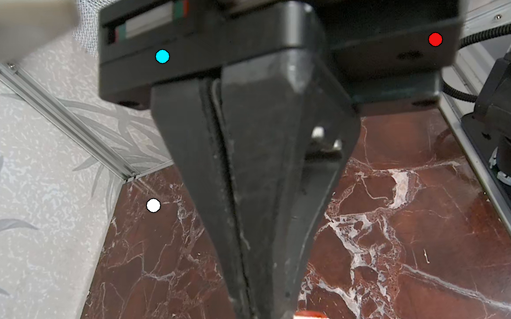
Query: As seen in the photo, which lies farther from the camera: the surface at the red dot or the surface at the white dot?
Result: the surface at the white dot
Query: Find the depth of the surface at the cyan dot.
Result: 81 mm
